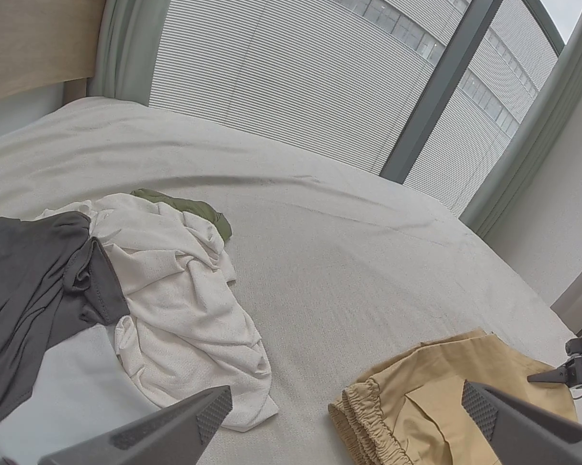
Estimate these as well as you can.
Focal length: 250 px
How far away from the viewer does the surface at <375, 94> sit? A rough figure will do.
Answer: The depth at the surface at <375, 94> is 46 inches.
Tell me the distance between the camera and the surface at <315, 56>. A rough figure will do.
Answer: The surface at <315, 56> has a depth from the camera of 40 inches.
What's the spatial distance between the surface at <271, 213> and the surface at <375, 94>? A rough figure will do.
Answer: The straight-line distance between the surface at <271, 213> and the surface at <375, 94> is 42 inches.
